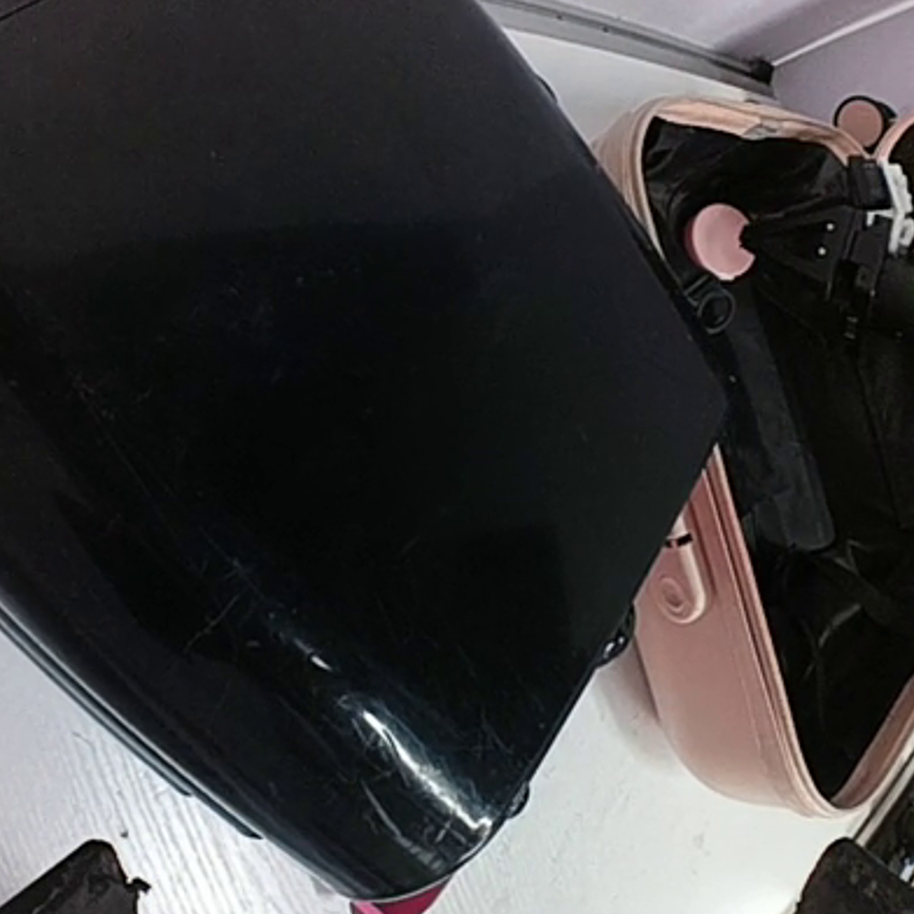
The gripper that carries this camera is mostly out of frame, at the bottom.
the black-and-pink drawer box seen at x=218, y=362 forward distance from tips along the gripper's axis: 62 millimetres
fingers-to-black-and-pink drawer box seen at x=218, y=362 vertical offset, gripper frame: up by 52 millimetres
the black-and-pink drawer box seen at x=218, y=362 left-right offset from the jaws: left by 42 millimetres
